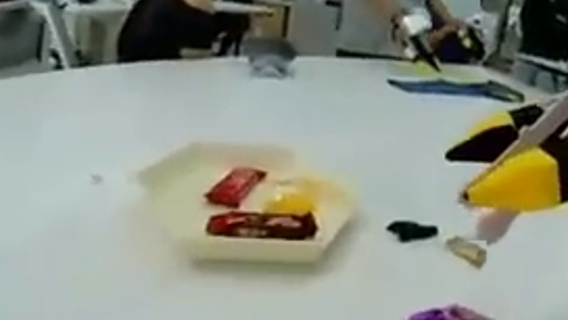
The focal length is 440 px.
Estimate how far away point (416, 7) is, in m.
1.39
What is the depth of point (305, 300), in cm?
33.0
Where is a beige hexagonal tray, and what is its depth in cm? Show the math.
Pixel: (174, 185)
Endpoints: (148, 199), (356, 207)
Size in pixels = √((356 - 148)² + (207 - 199)²) = 208 px
Actual size ≈ 19.9 cm
Depth = focal length × actual size / size in pixels = 440 × 19.9 / 208 = 42.1 cm
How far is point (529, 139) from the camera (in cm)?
23.9
